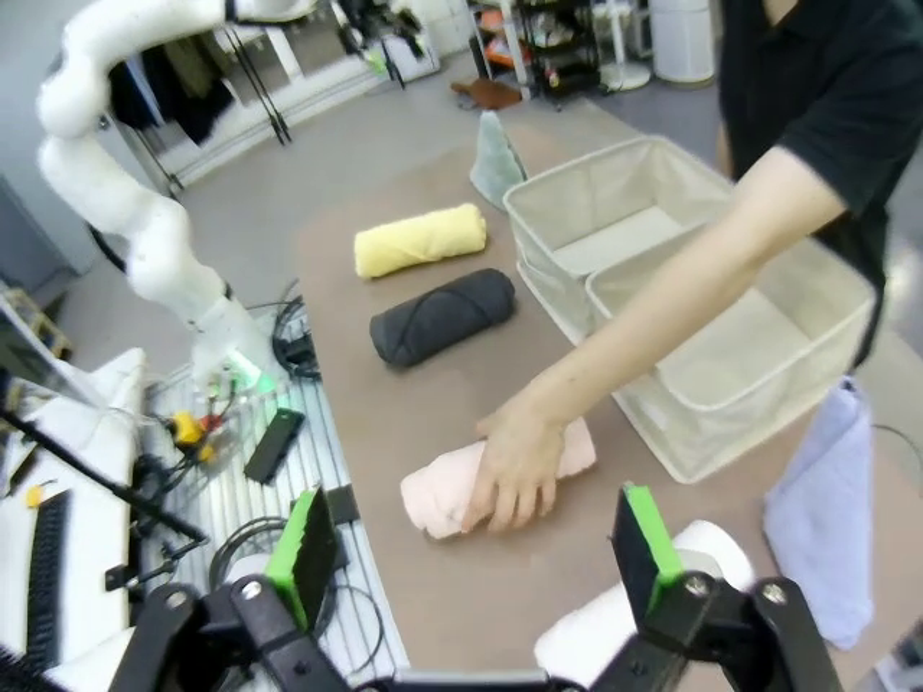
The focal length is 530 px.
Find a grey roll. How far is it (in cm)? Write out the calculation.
Location: (466, 306)
Opposite edges: (377, 348), (513, 285)
Size in pixels = sqrt((513 - 377)^2 + (348 - 285)^2) = 150 px
Physical size ≈ 20.8 cm
Depth = focal length * physical size / size in pixels = 530 * 20.8 / 150 = 73.5 cm
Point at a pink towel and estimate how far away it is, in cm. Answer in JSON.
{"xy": [437, 490], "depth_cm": 53.8}
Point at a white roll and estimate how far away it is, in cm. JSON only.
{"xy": [584, 640], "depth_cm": 40.3}
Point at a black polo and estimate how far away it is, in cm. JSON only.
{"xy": [847, 85], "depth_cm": 36.6}
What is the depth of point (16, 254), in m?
3.34
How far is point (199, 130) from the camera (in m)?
3.42
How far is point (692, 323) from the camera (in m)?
0.45
